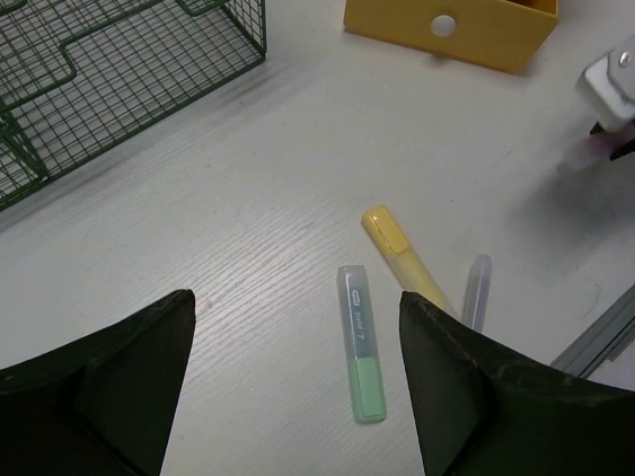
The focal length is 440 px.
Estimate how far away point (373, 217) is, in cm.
36.6
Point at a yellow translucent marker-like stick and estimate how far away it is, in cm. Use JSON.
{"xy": [395, 247], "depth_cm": 35.7}
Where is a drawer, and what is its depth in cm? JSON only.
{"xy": [491, 21], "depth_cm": 39.1}
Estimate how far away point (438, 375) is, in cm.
10.1
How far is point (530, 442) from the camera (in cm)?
5.8
